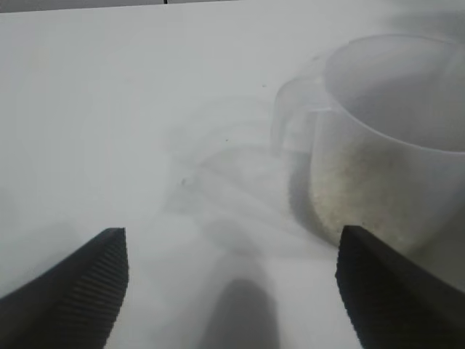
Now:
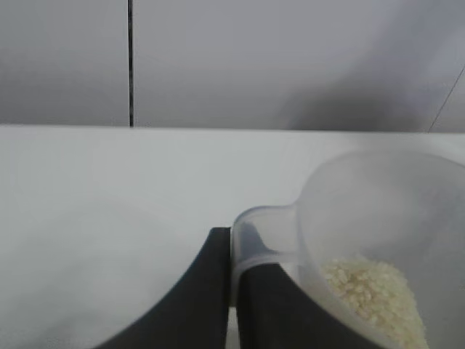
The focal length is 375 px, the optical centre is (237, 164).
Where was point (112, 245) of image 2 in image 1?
[141, 95]
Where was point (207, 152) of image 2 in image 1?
[228, 20]
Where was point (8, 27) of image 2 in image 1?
out of view
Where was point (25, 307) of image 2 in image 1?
[74, 138]
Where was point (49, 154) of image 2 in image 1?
[86, 33]
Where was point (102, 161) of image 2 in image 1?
[131, 35]
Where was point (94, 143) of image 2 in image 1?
[124, 21]
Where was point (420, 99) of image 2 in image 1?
out of view
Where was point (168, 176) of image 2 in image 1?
[191, 42]
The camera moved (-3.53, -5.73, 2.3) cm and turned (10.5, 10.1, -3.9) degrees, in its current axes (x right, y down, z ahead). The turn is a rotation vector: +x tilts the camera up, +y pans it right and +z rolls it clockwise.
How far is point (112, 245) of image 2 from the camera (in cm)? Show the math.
Match in image 1: (141, 95)
Lens distortion: small
Without the rotation = (141, 95) rotated by (-10.5, -10.1, 3.9) degrees = (72, 154)
Parallax in y = 154 − 245 = -91 px
Pixels from centre = 154 − 164 = -10 px
Depth = (focal length × move down − pixels from centre × move ahead) / parallax = (375 × (-5.73) − (-10) × 2.3) / (-91) = (-2148.75 − (-23)) / (-91) = -2125.75 / (-91) = 23.4 cm
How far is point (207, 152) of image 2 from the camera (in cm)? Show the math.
Match in image 1: (228, 20)
Lens distortion: small
Without the rotation = (228, 20) rotated by (-10.5, -10.1, 3.9) degrees = (170, 90)
Parallax in y = 90 − 152 = -62 px
Pixels from centre = 90 − 164 = -74 px
Depth = (focal length × move down − pixels from centre × move ahead) / parallax = (375 × (-5.73) − (-74) × 2.3) / (-62) = (-2148.75 − (-170.2)) / (-62) = -1978.55 / (-62) = 31.9 cm
